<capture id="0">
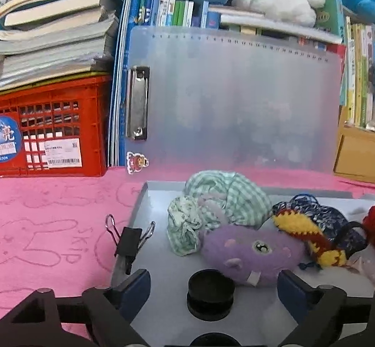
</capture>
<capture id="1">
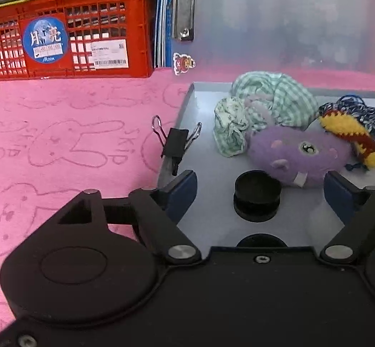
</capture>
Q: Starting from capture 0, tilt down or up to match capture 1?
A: Down.
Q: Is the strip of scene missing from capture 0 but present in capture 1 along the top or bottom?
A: Bottom.
